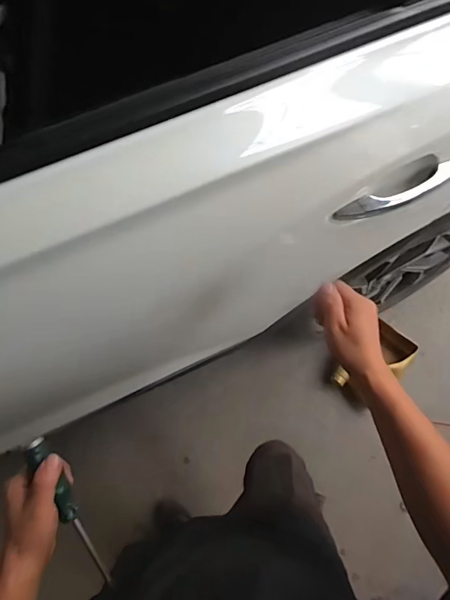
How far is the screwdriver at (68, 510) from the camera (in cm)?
44.8
